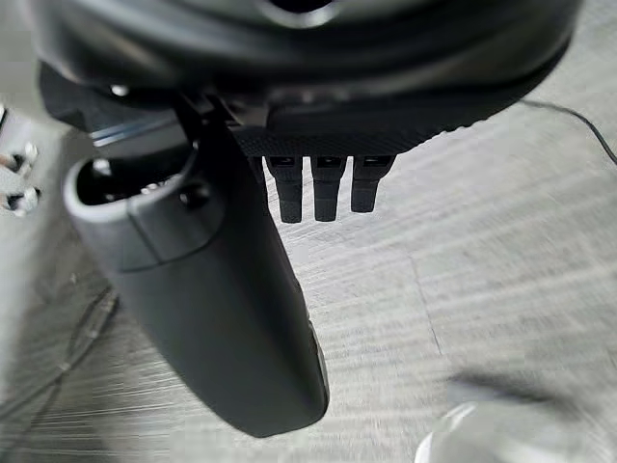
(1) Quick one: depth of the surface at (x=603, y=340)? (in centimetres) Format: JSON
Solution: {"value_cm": 43.1}
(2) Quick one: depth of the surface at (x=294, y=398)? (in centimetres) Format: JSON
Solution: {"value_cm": 7.4}
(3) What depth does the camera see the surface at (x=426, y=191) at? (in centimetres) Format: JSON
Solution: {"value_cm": 63.4}
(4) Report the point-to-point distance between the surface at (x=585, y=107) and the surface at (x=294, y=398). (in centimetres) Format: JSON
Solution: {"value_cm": 75.9}
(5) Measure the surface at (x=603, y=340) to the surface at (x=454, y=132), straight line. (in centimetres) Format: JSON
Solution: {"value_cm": 45.9}
